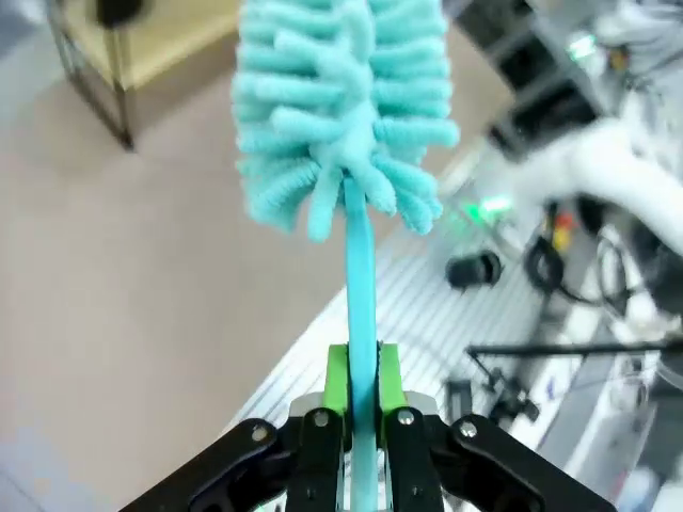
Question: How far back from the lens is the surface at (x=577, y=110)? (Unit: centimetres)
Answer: About 201.0 cm.

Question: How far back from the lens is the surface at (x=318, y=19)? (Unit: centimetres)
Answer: About 10.1 cm.

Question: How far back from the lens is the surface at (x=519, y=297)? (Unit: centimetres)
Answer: About 93.5 cm.

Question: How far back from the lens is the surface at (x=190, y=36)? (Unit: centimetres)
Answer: About 40.1 cm.

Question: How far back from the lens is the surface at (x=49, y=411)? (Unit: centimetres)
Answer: About 40.4 cm.

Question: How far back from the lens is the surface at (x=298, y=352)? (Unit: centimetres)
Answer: About 70.4 cm.

